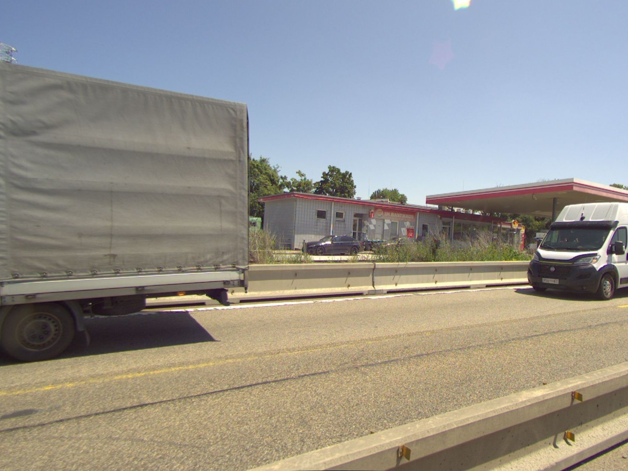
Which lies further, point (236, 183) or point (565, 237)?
point (565, 237)

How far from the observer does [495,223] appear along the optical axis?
44529 mm

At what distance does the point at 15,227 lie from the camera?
4408mm

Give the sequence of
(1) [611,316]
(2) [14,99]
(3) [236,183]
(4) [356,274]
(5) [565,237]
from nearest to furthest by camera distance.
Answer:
(2) [14,99] → (3) [236,183] → (1) [611,316] → (4) [356,274] → (5) [565,237]

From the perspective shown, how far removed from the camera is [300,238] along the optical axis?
10.8m

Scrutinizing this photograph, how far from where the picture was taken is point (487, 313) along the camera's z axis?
7.43m

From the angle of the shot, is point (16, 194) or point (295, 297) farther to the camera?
point (295, 297)

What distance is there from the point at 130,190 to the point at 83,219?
0.60m

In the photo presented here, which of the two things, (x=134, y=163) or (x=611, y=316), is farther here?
(x=611, y=316)

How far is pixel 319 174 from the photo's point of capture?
61.5 m

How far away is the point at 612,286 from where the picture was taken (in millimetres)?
10195

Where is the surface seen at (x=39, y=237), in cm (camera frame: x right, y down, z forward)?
(-304, 2, 452)

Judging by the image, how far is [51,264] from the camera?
4.57 metres

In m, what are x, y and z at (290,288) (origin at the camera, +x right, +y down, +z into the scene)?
(-0.54, 1.21, 9.23)

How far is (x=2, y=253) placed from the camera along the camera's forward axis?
14.3 ft

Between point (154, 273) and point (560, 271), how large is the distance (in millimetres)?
10628

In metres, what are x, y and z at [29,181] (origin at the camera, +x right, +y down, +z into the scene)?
(-3.11, -0.57, 4.46)

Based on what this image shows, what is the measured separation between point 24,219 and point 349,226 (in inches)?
1200

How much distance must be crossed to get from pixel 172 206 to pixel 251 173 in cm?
115

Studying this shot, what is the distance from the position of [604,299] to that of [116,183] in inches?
436

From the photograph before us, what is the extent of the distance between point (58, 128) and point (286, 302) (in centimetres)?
524

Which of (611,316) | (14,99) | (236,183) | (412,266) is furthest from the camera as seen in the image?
(412,266)

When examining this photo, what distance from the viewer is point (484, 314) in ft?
24.2
